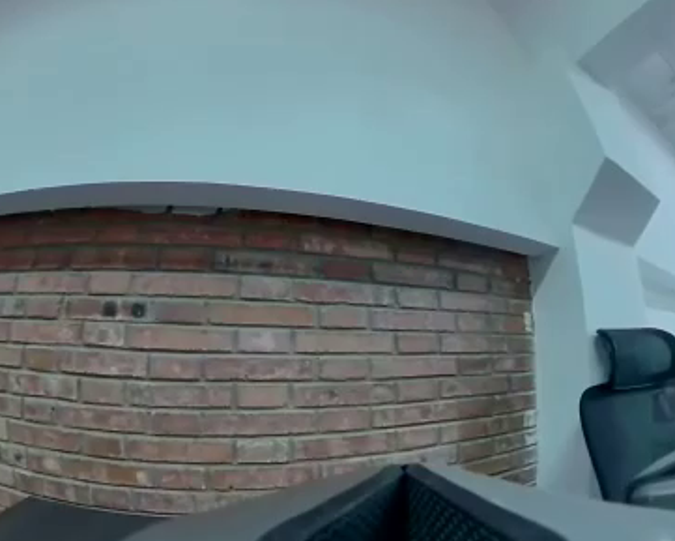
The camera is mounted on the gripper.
By my estimate, the point at 283,141 is 22.6 inches from the camera.
The camera sees the point at 640,388 at a depth of 15.8 inches.
Measured from the camera, the point at 610,281 is 22.7 inches away.
The distance from the point at 610,281 to the point at 580,133 is 17.2 inches.
The distance from the camera to the point at 597,137 is 21.3 inches.
The z-distance from the camera to the point at 580,133 is 23.4 inches.
The distance between the lens and the point at 629,214 is 23.1 inches.
